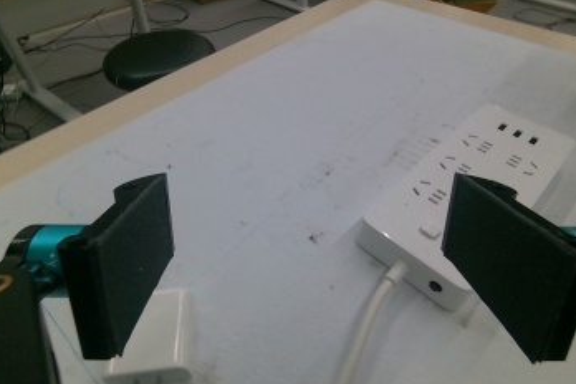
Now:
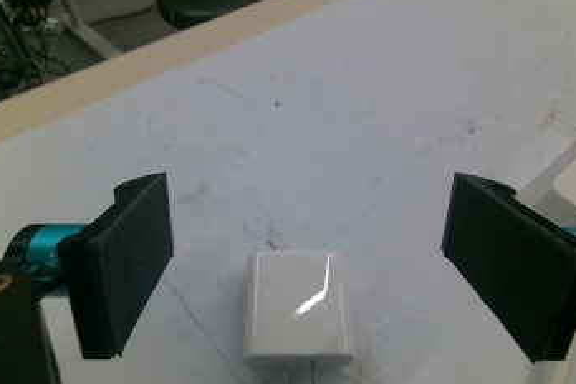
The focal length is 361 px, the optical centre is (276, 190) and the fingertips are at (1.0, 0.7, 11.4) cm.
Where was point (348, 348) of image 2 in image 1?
[184, 362]
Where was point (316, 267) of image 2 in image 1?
[173, 302]
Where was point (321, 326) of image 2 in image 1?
[165, 347]
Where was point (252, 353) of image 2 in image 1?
[110, 374]
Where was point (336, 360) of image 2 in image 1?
[176, 373]
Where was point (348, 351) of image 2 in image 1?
[184, 364]
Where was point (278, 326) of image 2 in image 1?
[133, 351]
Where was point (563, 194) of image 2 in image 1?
[369, 222]
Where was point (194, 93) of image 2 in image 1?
[100, 165]
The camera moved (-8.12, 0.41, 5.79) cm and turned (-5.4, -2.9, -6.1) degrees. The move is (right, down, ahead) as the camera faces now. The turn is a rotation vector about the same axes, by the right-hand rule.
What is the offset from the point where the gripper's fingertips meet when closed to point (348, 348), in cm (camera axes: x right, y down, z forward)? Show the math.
In image 1: (184, 362)
Lens distortion: small
With the camera's turn undone = (184, 362) rotated by (5.4, 2.9, 6.1) degrees = (191, 311)
Parallax in x = 191 − 348 = -157 px
Pixels from centre = 191 − 276 = -85 px
Depth = (focal length × move right − pixels from centre × move ahead) / parallax = (361 × (-8.12) − (-85) × 5.79) / (-157) = (-2931.32 − (-492.15)) / (-157) = -2439.17 / (-157) = 15.5 cm
Right of the camera = (x − centre x) × depth / focal length = (348 − 276) × 15.5 / 361 = 3.1 cm
Down from the camera = (y − centre y) × depth / focal length = (348 − 190) × 15.5 / 361 = 6.8 cm
Offset = (right, down, depth) − fingertips = (3.1, 6.8, 15.5) − (1.0, 0.7, 11.4) = (2.1, 6.1, 4.1) cm
Is that point where the fingertips would close? no
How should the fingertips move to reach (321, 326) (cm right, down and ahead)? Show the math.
In image 1: (165, 347)
Lens distortion: small
With the camera's turn undone = (165, 347) rotated by (5.4, 2.9, 6.1) degrees = (175, 295)
Parallax in x = 175 − 321 = -146 px
Pixels from centre = 175 − 276 = -101 px
Depth = (focal length × move right − pixels from centre × move ahead) / parallax = (361 × (-8.12) − (-101) × 5.79) / (-146) = (-2931.32 − (-584.79)) / (-146) = -2346.53 / (-146) = 16.1 cm
Right of the camera = (x − centre x) × depth / focal length = (321 − 276) × 16.1 / 361 = 2.0 cm
Down from the camera = (y − centre y) × depth / focal length = (326 − 190) × 16.1 / 361 = 6.1 cm
Offset = (right, down, depth) − fingertips = (2.0, 6.1, 16.1) − (1.0, 0.7, 11.4) = (1.0, 5.4, 4.7) cm
Is that point where the fingertips would close? no
